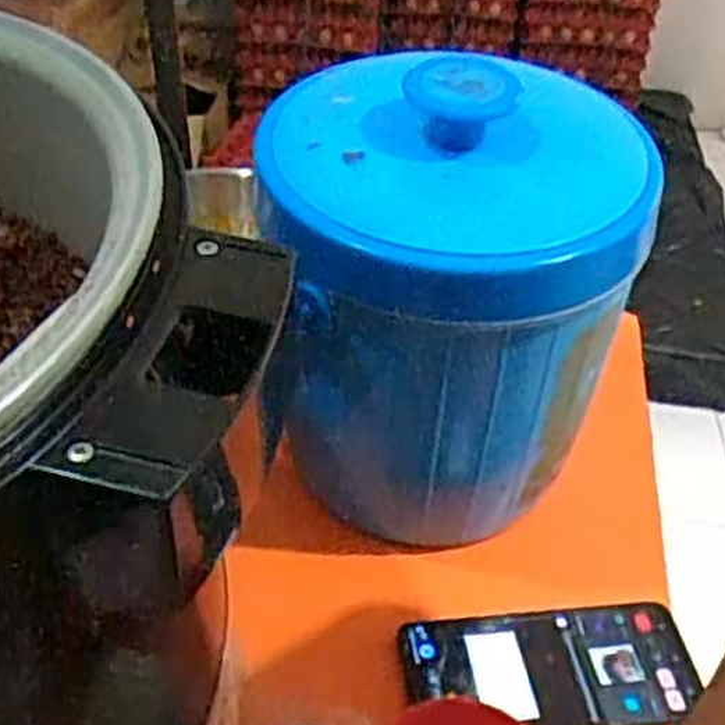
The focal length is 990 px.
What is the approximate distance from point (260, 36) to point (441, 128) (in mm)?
1784

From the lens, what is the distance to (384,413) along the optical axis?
1.786 feet

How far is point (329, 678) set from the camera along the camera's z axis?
0.574 metres

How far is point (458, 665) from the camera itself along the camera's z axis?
1.918ft

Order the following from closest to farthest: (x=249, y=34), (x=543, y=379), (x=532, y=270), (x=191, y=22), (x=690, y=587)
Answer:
(x=532, y=270) < (x=543, y=379) < (x=690, y=587) < (x=249, y=34) < (x=191, y=22)

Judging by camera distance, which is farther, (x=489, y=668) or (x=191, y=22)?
(x=191, y=22)

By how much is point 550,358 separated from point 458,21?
6.308 feet

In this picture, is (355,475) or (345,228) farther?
(355,475)

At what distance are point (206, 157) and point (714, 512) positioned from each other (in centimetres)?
124.4

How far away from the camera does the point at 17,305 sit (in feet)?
1.712

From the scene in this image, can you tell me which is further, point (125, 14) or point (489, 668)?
point (125, 14)

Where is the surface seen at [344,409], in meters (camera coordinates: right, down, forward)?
(-0.010, 0.025, 0.538)

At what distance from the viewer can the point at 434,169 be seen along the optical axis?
51.5 cm

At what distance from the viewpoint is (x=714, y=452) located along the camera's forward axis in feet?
6.243

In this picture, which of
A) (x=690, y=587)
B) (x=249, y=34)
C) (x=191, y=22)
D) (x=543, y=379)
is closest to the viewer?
(x=543, y=379)

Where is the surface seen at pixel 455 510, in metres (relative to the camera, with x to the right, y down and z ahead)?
(0.057, 0.090, 0.620)

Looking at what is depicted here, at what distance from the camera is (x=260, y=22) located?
6.960ft

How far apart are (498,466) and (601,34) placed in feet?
6.625

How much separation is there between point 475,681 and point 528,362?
19.0 cm

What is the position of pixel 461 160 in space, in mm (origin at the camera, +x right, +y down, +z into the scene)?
(52, -106, 516)

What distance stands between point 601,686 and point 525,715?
0.049 metres

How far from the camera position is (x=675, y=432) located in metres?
1.956

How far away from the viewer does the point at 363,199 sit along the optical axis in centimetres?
50.4
